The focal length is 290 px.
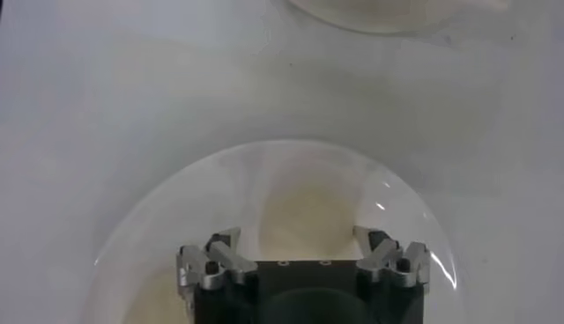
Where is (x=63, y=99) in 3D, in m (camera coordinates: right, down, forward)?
(-0.167, -0.051, 0.218)

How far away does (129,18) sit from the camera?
0.225m

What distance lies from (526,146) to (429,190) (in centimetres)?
11.7

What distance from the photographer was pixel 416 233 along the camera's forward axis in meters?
0.261

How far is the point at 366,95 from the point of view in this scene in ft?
0.850

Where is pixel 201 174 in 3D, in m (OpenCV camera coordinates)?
(-0.063, 0.006, 0.221)

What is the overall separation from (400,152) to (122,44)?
25.0 centimetres

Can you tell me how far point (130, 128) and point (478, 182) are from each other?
316 mm

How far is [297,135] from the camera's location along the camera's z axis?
0.248m

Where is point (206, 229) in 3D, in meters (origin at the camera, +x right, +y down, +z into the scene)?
(-0.062, 0.049, 0.230)

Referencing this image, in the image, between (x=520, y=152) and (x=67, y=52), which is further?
(x=520, y=152)

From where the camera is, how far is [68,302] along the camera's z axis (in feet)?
0.722

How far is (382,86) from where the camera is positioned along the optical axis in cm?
26.2

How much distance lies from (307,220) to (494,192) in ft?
0.628

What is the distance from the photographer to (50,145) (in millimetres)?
217

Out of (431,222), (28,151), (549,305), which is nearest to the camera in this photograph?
(28,151)

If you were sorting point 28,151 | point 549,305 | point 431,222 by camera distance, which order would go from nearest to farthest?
point 28,151
point 431,222
point 549,305

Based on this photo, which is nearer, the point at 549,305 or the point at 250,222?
the point at 250,222

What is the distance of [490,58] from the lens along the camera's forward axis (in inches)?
11.04

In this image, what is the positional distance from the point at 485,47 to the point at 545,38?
7.0 centimetres

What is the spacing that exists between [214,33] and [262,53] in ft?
0.136

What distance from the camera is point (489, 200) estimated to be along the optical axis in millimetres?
281
